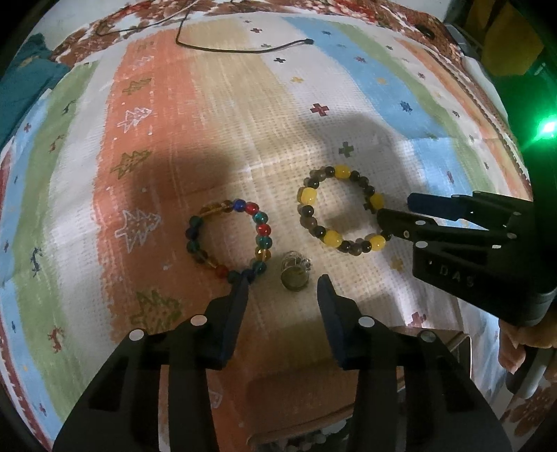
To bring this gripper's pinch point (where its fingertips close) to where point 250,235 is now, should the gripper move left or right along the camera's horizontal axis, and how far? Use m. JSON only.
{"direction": "left", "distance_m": 0.023}

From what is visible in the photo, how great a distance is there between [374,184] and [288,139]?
0.087 meters

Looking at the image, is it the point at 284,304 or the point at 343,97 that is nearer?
the point at 284,304

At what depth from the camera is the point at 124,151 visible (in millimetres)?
151

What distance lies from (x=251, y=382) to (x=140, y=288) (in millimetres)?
102

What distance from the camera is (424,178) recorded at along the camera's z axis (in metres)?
0.190

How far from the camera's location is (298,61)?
0.732 ft

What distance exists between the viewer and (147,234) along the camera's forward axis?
138mm

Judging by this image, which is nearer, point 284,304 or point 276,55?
point 284,304

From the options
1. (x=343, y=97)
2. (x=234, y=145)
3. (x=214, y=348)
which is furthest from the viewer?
(x=343, y=97)

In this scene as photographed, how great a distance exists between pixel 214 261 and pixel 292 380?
101 millimetres

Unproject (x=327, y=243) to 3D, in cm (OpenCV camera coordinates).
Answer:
(3.4, 1.1, 15.9)

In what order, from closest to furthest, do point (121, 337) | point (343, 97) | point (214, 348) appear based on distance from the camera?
1. point (214, 348)
2. point (121, 337)
3. point (343, 97)

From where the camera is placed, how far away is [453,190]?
0.197m

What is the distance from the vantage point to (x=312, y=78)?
0.213 meters

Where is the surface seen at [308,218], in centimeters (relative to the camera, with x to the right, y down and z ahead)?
(2.0, -0.8, 16.2)

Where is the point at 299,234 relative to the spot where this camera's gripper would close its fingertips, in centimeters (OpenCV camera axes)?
(1.3, -3.1, 2.7)

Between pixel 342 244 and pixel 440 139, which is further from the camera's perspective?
pixel 440 139

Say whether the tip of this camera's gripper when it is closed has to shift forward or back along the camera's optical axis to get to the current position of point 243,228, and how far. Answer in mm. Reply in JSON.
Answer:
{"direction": "forward", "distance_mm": 22}

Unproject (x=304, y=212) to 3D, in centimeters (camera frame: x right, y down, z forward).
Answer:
(1.7, -1.3, 16.3)

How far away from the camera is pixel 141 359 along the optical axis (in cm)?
5.4

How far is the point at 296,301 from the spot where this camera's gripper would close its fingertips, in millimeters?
23

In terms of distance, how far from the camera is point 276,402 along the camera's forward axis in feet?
0.377

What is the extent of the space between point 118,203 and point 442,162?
350 millimetres

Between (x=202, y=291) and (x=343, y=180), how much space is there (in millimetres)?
141

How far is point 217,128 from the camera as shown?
0.173 m

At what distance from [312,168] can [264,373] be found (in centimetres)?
16.4
